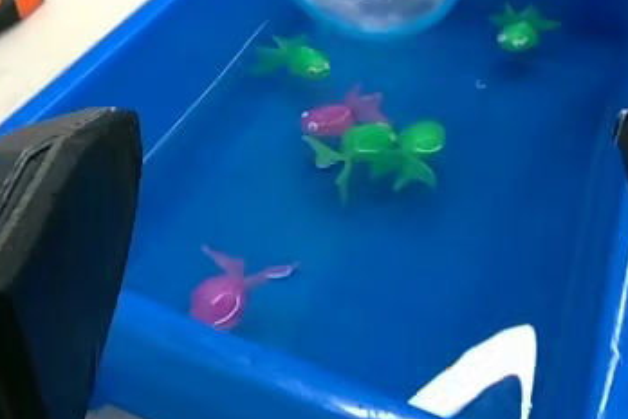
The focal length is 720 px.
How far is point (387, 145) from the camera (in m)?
0.29
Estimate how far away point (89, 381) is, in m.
0.08
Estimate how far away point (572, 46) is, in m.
0.36
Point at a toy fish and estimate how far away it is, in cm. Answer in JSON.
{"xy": [327, 120], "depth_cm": 31.0}
